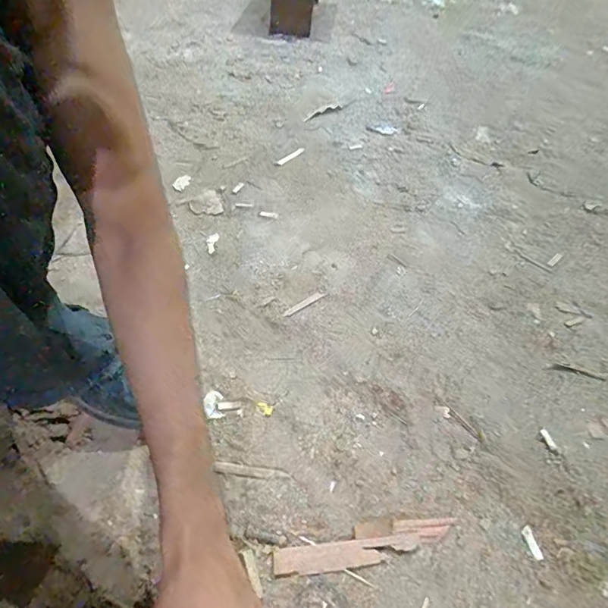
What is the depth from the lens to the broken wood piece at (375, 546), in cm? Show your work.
Edge pixels: (272, 569), (455, 524)
Real span across the line of sight: about 18.7 cm
Apparent span = sqrt((455 - 272)^2 + (569 - 524)^2) = 188 px
Focal length: about 440 px
Depth = focal length * real span / apparent span = 440 * 18.7 / 188 = 43.8 cm
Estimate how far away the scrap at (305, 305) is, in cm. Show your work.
Edge pixels: (283, 316), (324, 293)
Real span across the line of sight: about 6.9 cm
Apparent span = sqrt((324 - 283)^2 + (316 - 293)^2) = 47 px
Depth = focal length * real span / apparent span = 440 * 6.9 / 47 = 64.6 cm
